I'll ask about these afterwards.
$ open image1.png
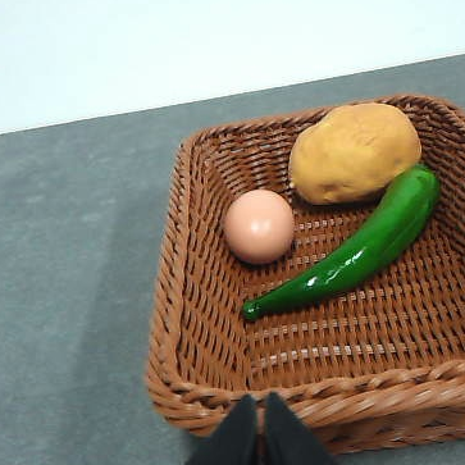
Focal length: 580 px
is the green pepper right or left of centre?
right
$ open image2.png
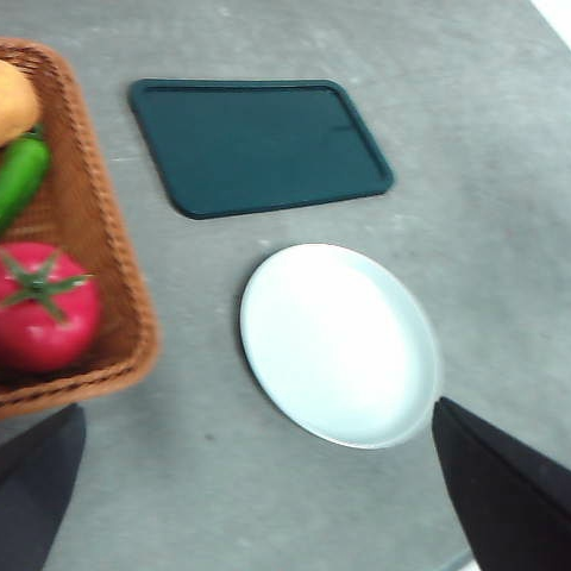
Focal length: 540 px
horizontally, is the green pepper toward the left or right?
left
